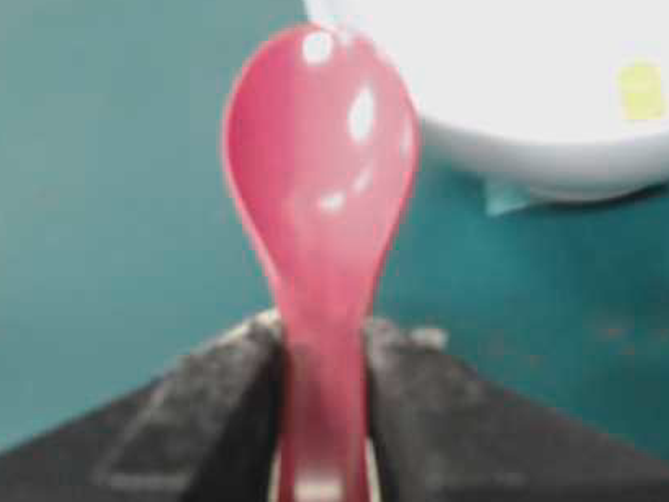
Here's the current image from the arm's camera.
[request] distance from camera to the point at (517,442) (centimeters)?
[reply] Maybe 9.7 centimeters.
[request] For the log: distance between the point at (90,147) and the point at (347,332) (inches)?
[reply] I get 9.9 inches.
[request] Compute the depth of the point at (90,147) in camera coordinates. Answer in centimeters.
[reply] 39.3 centimeters or so.
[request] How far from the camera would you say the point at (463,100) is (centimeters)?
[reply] Around 34.2 centimeters.
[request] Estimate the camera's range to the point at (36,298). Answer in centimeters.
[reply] Roughly 34.9 centimeters from the viewpoint.
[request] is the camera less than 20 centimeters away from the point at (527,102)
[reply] no
